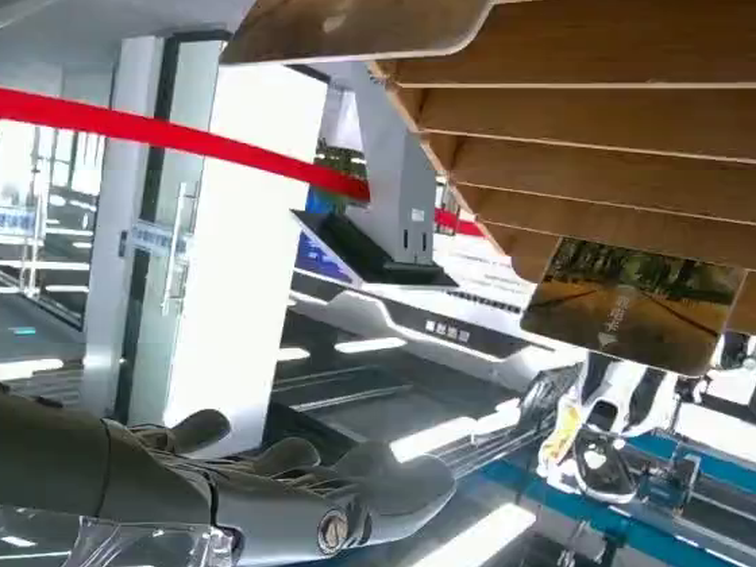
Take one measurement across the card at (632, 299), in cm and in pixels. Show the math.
Actual size ≈ 3.5 cm
Edge pixels: (617, 357), (645, 253)
Apparent size = √((645 − 617)² + (357 − 253)²) = 108 px
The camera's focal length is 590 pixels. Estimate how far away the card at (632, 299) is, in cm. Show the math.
Depth = focal length × actual size ÷ apparent size = 590 × 3.5 ÷ 108 = 19.1 cm
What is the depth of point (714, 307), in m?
0.17
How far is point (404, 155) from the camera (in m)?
1.47
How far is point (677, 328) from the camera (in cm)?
17.0
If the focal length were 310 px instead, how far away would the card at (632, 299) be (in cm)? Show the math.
Depth = focal length × actual size ÷ apparent size = 310 × 3.5 ÷ 108 = 10.0 cm
